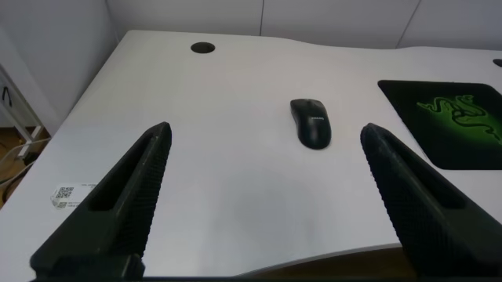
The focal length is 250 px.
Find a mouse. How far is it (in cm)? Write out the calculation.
Position in the image: (309, 113)
Opposite edges: (296, 127), (328, 119)
Apparent size = √((328 − 296)² + (127 − 119)²) = 33 px
Physical size ≈ 5.1 cm
Depth = focal length × physical size ÷ apparent size = 250 × 5.1 ÷ 33 = 38.6 cm
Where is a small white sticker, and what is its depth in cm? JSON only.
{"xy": [70, 193], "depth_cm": 32.2}
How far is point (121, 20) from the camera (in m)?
0.677
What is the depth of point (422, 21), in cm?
68.7
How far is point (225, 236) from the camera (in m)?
0.299
